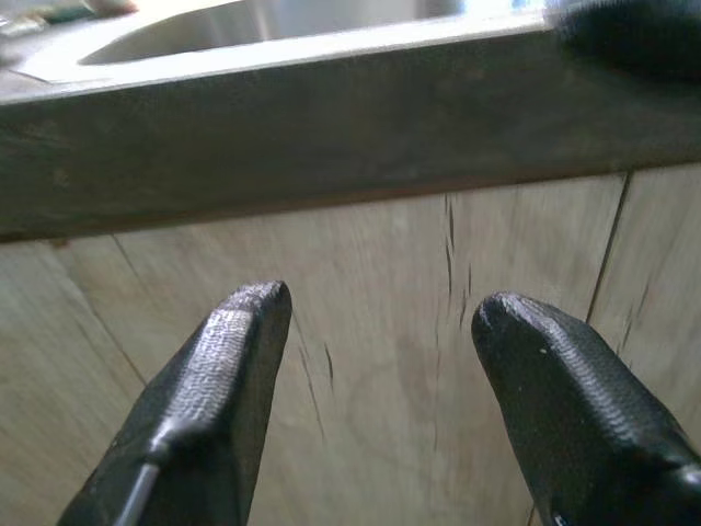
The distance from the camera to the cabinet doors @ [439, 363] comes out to 38 cm.
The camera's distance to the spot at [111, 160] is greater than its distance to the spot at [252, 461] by 18 cm.
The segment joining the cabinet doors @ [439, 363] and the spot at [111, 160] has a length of 28 cm.
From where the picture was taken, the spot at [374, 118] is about 23 cm away.
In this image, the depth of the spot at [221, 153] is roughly 24 cm.
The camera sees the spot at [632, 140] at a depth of 23 cm.
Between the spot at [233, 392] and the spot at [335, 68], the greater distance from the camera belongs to the spot at [335, 68].
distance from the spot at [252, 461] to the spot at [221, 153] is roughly 20 cm
